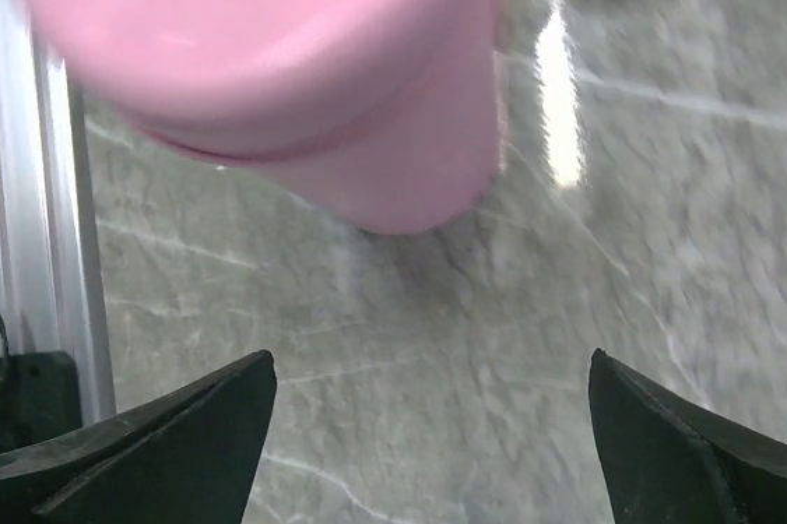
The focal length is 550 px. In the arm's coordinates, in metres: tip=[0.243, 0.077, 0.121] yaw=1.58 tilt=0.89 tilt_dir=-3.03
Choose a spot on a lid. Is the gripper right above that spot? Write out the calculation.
Lid: pixel (192, 46)
Spot straight below the gripper: (468, 339)
Error right in the image ≈ -0.034 m
Error up in the image ≈ 0.064 m
Image right, in the arm's axes = (cos(yaw), sin(yaw)) = (cos(1.58), sin(1.58)) = (-0.009, 1.000)
Image up, in the arm's axes = (-sin(yaw), cos(yaw)) = (-1.000, -0.009)
Move = error right × image right + error up × image up = -0.034 × (-0.009, 1.000) + 0.064 × (-1.000, -0.009) = (-0.064, -0.035) m
Target = tip + move = (0.243, 0.077) + (-0.064, -0.035) = (0.179, 0.042) m
Distance to move = √((-0.064)² + (-0.035)²) = 0.073 m
Lined up (within 0.02 m)? 0.073 ≥ 0.02, so no
